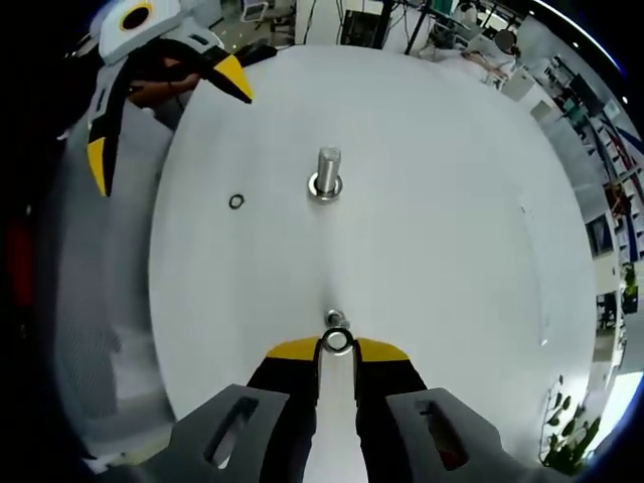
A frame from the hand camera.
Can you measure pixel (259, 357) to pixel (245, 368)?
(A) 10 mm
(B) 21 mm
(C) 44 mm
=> (B) 21 mm
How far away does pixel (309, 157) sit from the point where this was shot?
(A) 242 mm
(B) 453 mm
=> (A) 242 mm
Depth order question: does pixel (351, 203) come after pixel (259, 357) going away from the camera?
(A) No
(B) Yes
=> (B) Yes
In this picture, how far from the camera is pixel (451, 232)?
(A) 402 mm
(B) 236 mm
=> (B) 236 mm
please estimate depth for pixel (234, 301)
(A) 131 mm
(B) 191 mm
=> (B) 191 mm
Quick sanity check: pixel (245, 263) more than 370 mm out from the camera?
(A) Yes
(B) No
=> (B) No
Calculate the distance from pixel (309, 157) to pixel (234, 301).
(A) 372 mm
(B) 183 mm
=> (B) 183 mm
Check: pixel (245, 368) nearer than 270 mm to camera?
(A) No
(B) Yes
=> (B) Yes
